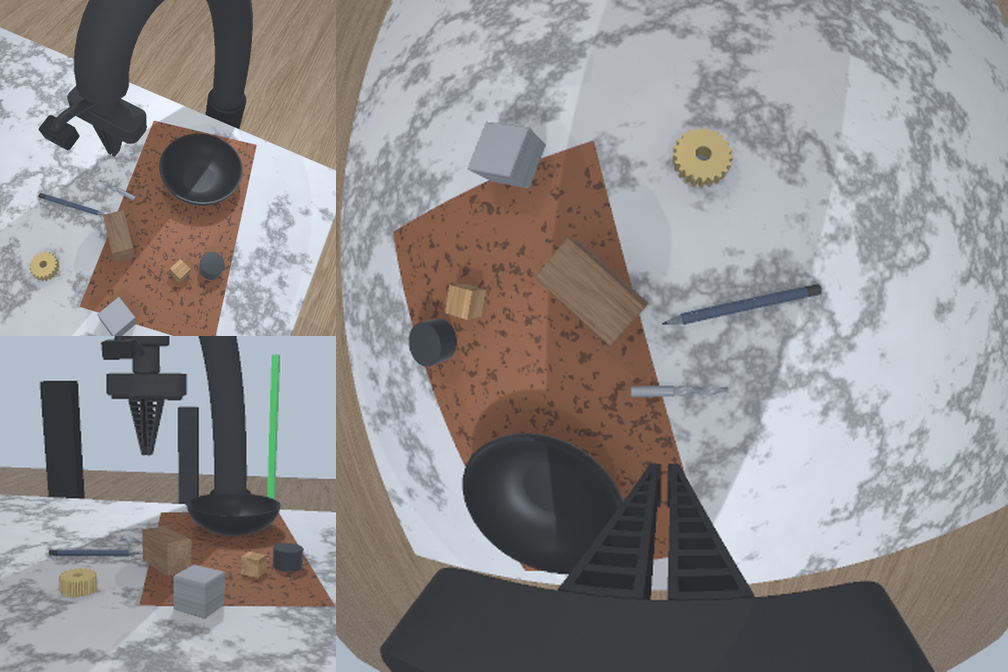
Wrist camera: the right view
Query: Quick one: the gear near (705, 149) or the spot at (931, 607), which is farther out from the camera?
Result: The spot at (931, 607).
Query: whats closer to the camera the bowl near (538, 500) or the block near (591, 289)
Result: The block.
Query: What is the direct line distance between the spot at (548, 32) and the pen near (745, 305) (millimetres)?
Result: About 349 mm.
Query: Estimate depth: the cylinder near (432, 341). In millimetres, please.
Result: About 266 mm.
